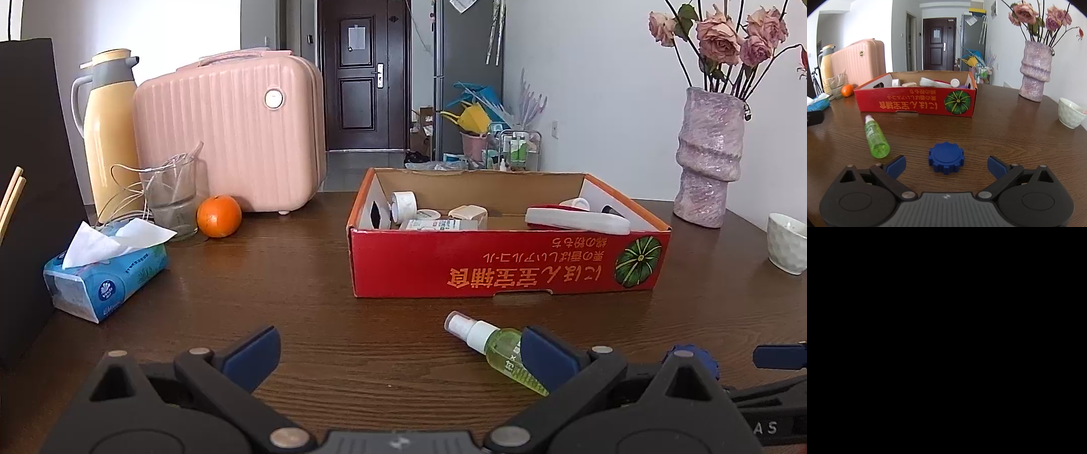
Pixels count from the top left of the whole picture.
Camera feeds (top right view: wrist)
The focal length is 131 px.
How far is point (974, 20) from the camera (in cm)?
212.5
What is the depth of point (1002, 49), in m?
1.38
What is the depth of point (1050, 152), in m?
0.20
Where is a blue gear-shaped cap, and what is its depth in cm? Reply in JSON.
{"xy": [946, 160], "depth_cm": 17.5}
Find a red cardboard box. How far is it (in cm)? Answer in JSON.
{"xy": [915, 103], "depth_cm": 29.7}
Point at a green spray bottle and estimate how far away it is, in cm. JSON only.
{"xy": [876, 138], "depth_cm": 18.8}
